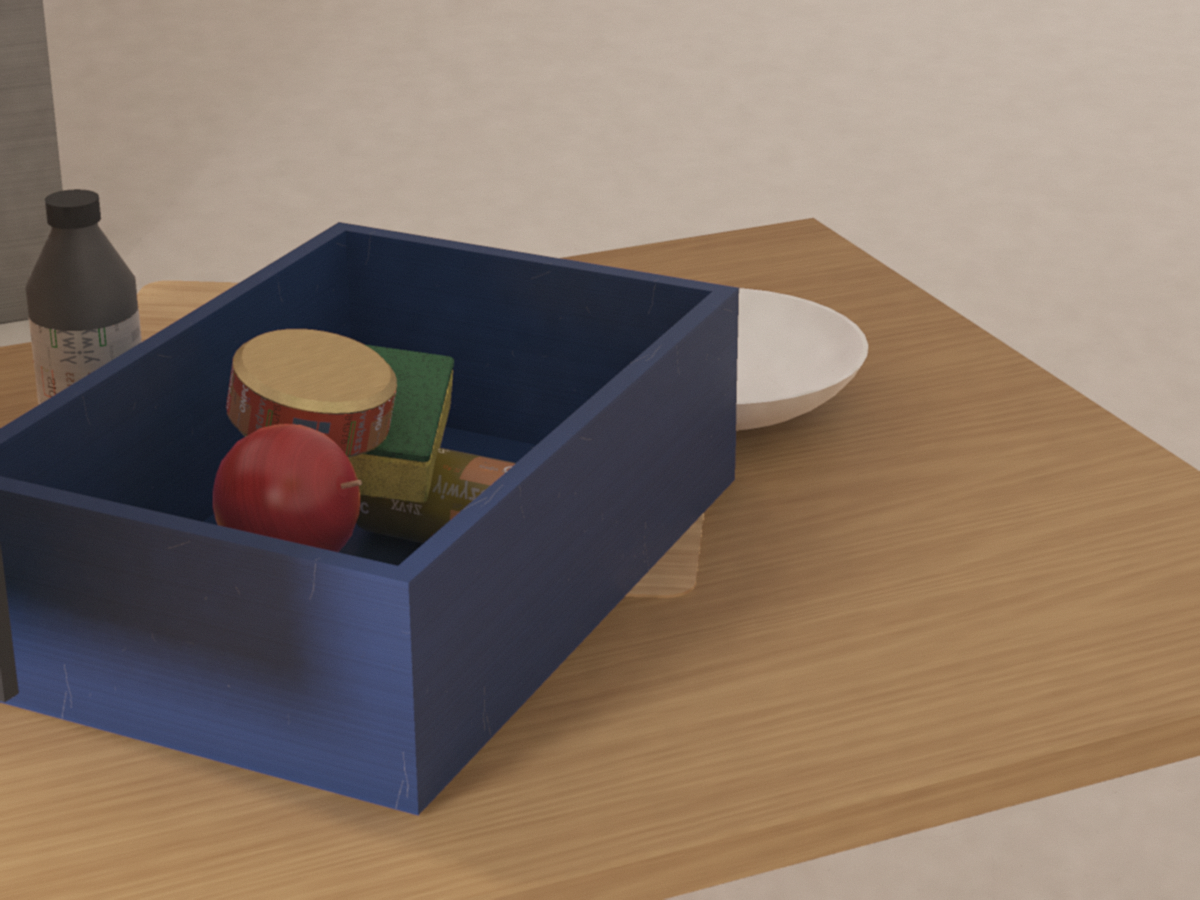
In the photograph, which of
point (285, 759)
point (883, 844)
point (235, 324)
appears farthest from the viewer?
point (883, 844)

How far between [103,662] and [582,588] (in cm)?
24.2

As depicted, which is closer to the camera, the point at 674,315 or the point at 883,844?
the point at 674,315

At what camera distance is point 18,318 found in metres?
3.599

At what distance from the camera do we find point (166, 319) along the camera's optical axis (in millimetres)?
1623

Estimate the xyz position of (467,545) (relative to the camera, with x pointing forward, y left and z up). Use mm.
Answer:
(1083, 60, -43)

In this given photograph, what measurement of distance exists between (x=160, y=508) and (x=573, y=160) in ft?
9.945

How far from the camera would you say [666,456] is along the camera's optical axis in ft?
4.232

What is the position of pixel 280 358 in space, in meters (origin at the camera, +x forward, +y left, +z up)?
(1.236, 0.165, 0.047)

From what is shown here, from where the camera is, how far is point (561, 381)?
1408mm

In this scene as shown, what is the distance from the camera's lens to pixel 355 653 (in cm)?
106.4

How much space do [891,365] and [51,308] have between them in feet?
1.768

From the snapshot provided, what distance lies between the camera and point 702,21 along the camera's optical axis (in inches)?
201.16

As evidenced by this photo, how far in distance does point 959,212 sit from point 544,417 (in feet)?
8.873

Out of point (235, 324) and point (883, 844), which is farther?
point (883, 844)

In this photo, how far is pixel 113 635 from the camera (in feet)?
3.690

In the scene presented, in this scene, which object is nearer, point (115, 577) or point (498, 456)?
point (115, 577)

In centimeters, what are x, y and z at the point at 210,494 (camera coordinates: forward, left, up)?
(134.7, 21.9, -2.5)

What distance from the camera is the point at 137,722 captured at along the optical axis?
3.743 ft

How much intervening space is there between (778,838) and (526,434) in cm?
41.1

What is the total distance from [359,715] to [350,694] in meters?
0.011

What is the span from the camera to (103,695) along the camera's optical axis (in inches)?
45.02

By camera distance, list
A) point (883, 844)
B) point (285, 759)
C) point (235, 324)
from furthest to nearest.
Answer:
point (883, 844) → point (235, 324) → point (285, 759)
